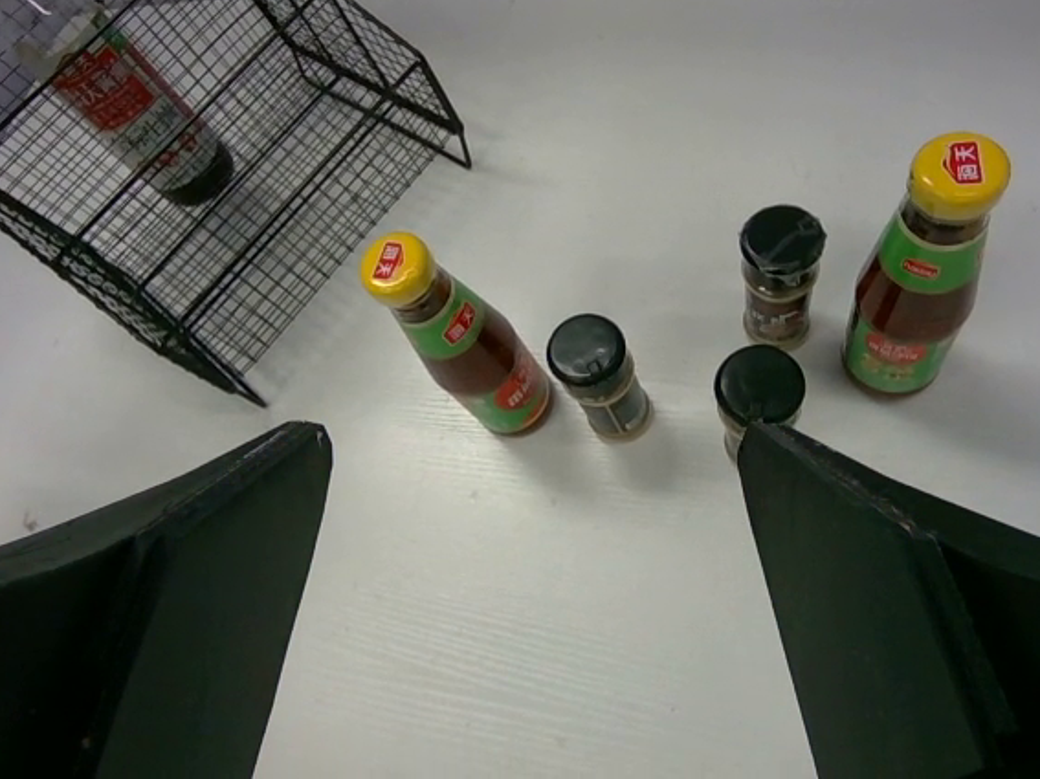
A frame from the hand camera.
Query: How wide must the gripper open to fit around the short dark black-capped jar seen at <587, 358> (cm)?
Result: 3.7
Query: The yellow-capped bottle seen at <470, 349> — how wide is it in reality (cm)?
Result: 4.4
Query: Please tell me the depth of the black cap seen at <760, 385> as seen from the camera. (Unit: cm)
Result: 33.5
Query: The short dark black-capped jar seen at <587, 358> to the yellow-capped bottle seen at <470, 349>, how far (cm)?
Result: 5.9
